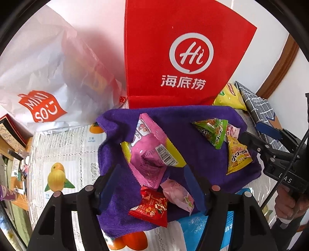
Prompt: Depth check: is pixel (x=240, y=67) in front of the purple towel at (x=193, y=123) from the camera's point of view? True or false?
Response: false

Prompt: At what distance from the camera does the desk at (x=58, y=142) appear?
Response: Roughly 21.2 centimeters from the viewpoint.

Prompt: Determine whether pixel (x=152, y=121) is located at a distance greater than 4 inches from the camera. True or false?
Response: true

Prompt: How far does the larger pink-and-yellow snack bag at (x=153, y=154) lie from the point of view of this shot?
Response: Its depth is about 16.0 centimeters.

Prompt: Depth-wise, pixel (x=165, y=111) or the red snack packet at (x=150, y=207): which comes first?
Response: The closer one is the red snack packet at (x=150, y=207).

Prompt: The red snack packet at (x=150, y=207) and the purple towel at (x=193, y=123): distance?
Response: Close to 20.0 centimeters.

